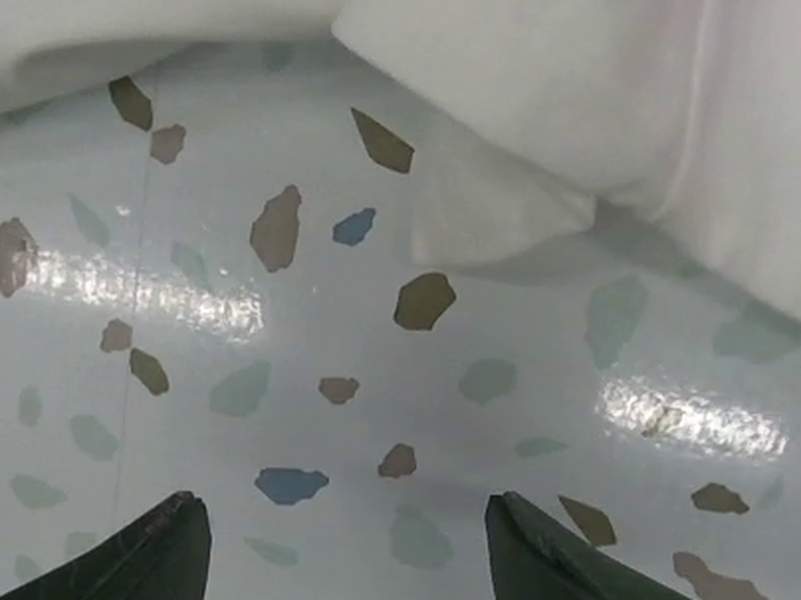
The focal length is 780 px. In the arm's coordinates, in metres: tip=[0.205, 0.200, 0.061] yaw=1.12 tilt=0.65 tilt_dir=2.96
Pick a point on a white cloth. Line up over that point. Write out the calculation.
White cloth: pixel (762, 90)
Going straight down, the gripper lands at: (389, 437)
Gap right in the picture ≈ 0.078 m
Gap up in the picture ≈ 0.080 m
Picture right, in the arm's axes = (cos(yaw), sin(yaw)) = (cos(1.12), sin(1.12)) = (0.436, 0.900)
Picture up, in the arm's axes = (-sin(yaw), cos(yaw)) = (-0.900, 0.436)
Move = gap right × picture right + gap up × picture up = 0.078 × (0.436, 0.900) + 0.080 × (-0.900, 0.436) = (-0.038, 0.105) m
New position = tip + move = (0.205, 0.200) + (-0.038, 0.105) = (0.167, 0.305) m
Length of the move = √((-0.038)² + 0.105²) = 0.112 m
Already lined up (within 0.02 m)? 0.112 ≥ 0.02, so no
